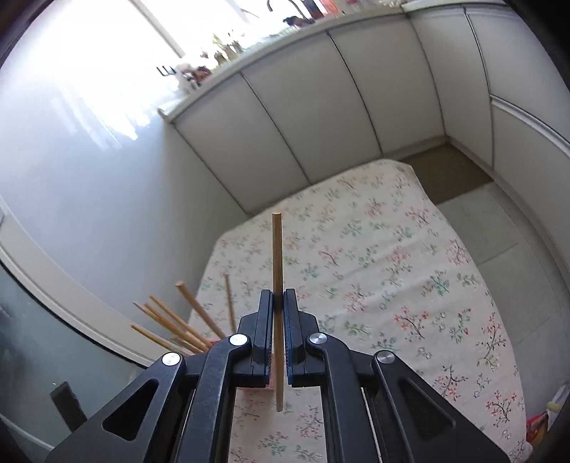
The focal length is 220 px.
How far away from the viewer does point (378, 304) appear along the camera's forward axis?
1.033 ft

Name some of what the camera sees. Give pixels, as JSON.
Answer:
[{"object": "single chopstick", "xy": [277, 256]}]

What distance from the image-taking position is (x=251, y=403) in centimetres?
30.1

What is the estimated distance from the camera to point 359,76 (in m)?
0.68

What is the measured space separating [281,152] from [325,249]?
0.68 m

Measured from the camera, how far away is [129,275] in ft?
1.66

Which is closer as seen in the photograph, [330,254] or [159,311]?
[330,254]

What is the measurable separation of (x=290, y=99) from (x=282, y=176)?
0.40 m

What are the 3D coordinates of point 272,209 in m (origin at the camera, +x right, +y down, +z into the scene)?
(-0.017, -0.092, 0.641)

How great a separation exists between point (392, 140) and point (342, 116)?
0.925 ft

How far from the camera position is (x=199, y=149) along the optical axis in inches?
37.87

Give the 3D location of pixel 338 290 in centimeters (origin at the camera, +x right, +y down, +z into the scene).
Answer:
(10.9, 9.0, 37.9)

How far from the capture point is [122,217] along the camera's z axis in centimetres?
53.3

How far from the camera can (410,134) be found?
0.84 meters

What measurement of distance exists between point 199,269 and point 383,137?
1002 millimetres

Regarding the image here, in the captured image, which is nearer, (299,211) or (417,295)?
(417,295)

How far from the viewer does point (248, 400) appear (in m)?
0.31
